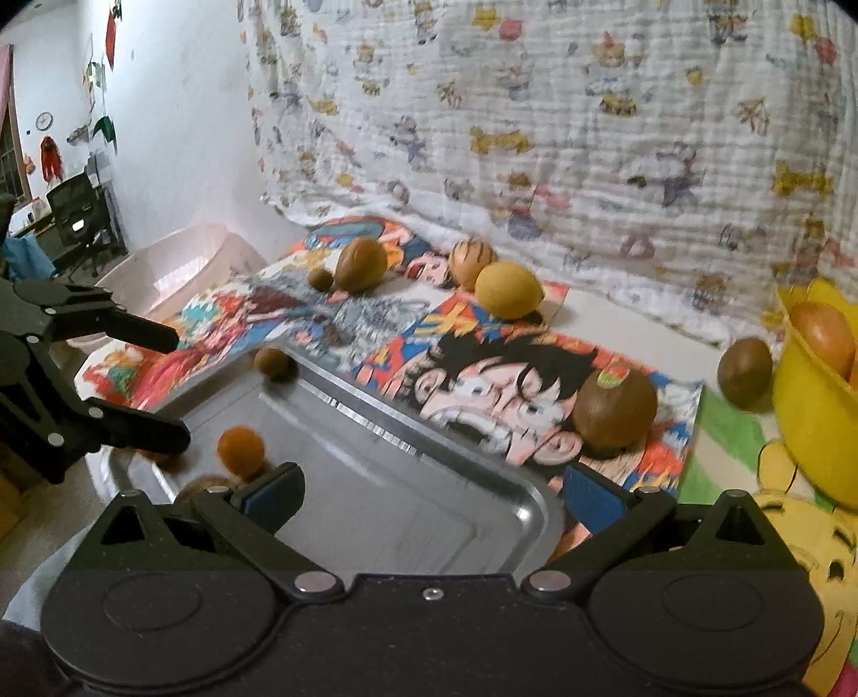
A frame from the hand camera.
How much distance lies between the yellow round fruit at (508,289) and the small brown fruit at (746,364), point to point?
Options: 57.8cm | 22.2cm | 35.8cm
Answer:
22.2cm
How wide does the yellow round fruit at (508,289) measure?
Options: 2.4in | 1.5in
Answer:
2.4in
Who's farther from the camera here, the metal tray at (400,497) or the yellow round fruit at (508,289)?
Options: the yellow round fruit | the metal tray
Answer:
the yellow round fruit
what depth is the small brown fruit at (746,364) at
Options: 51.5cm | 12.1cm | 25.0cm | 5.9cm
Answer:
25.0cm
